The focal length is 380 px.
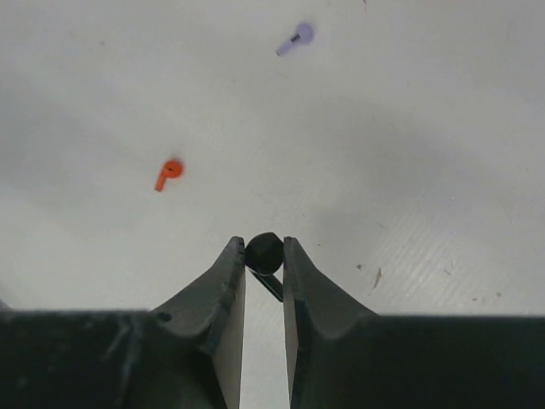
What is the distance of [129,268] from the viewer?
34.6cm

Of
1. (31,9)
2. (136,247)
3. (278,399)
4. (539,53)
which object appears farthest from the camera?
(31,9)

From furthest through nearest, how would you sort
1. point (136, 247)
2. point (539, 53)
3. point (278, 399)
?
point (136, 247), point (278, 399), point (539, 53)

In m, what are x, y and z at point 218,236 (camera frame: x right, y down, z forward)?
(-0.047, 0.028, 0.326)

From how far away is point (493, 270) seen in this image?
10.97 inches

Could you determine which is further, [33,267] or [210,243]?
[33,267]

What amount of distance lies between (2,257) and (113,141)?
17.1cm

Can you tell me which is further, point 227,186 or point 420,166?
point 227,186

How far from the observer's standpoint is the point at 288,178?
0.311m

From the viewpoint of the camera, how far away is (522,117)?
10.73 inches

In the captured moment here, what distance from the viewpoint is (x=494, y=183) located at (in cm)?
27.7

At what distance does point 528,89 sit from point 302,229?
0.634 feet

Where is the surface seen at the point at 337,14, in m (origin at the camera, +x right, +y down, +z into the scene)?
(0.052, -0.151, 0.300)

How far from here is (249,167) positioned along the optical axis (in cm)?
31.9

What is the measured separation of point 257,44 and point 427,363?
1.050 feet

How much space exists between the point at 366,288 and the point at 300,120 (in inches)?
5.65

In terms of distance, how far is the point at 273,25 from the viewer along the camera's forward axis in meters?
0.312

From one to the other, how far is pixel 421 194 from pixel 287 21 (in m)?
0.176

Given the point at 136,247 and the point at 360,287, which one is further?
the point at 136,247

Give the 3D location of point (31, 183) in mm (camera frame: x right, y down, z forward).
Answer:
(-236, -20, 369)

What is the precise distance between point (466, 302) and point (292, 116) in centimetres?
19.5

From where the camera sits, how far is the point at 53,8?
36.0 centimetres

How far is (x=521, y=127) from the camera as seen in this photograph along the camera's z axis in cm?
27.3
